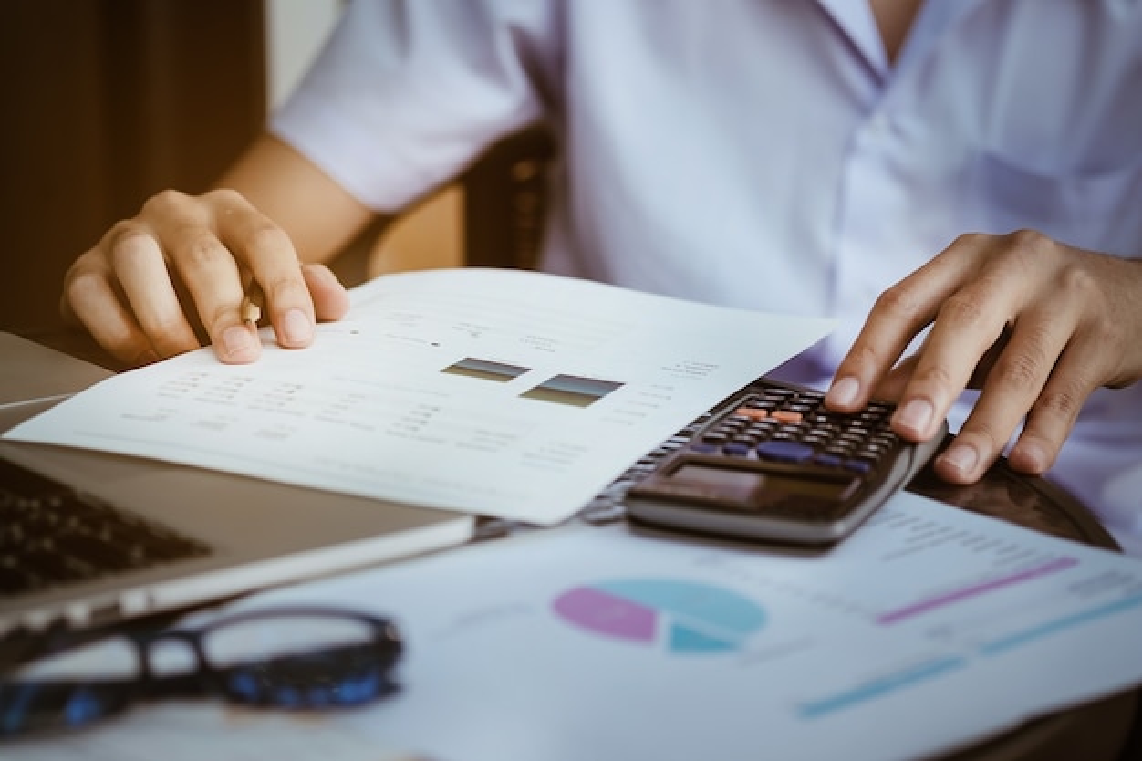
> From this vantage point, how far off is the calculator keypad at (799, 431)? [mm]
Approximately 713 mm.
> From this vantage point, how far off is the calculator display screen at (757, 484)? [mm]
Approximately 659 mm.
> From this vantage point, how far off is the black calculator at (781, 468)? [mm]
Approximately 670 mm.
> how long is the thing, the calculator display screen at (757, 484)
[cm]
Approximately 5.8 cm.
